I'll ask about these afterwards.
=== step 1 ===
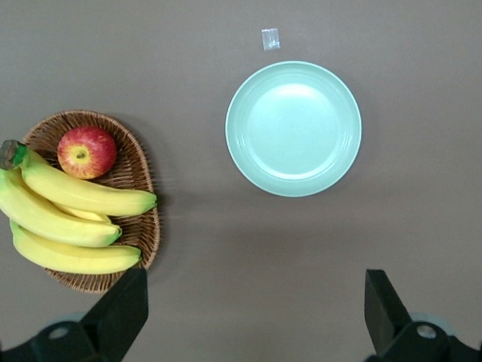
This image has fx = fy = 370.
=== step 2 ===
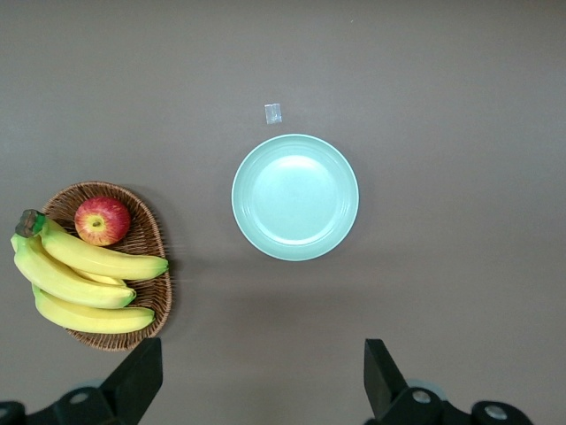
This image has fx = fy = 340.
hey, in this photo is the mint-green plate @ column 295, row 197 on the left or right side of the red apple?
right
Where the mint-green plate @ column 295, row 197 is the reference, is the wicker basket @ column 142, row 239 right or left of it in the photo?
left
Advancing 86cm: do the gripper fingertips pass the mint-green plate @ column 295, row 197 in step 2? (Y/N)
Y
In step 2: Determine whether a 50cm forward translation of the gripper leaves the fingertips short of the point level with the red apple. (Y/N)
N
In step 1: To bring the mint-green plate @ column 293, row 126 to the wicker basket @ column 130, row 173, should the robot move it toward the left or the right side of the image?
left
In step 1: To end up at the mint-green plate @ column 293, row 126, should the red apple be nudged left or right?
right
